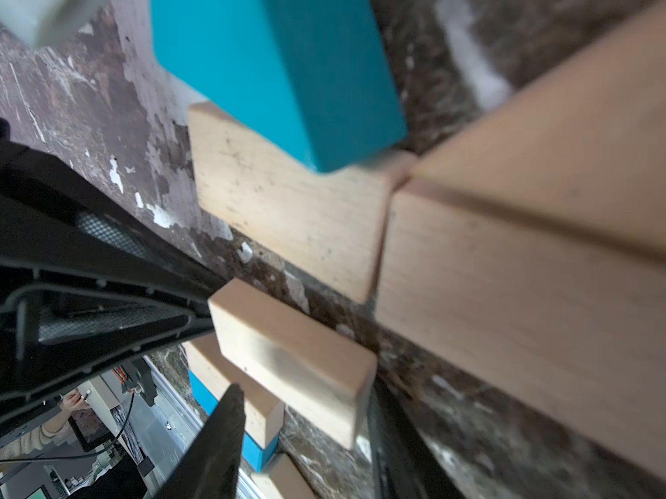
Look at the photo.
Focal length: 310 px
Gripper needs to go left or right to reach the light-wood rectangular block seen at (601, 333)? right
